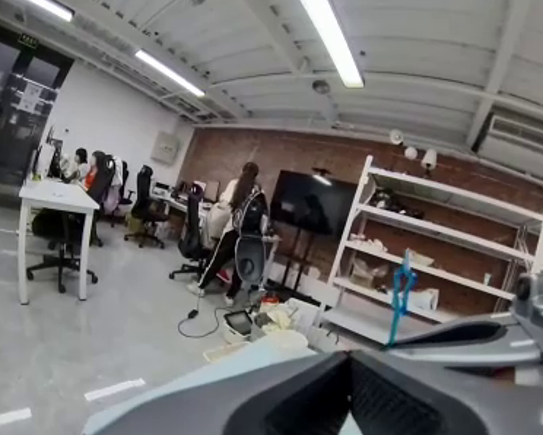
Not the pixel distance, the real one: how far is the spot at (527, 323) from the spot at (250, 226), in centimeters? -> 214.0 cm.
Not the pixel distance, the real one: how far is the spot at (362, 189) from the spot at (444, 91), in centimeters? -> 139.0 cm.
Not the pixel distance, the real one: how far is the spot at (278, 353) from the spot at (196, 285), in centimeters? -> 207.3 cm.
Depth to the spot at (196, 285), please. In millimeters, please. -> 2390 mm.
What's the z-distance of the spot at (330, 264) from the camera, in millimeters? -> 2850 mm.
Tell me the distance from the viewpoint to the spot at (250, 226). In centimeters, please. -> 217.8 cm.
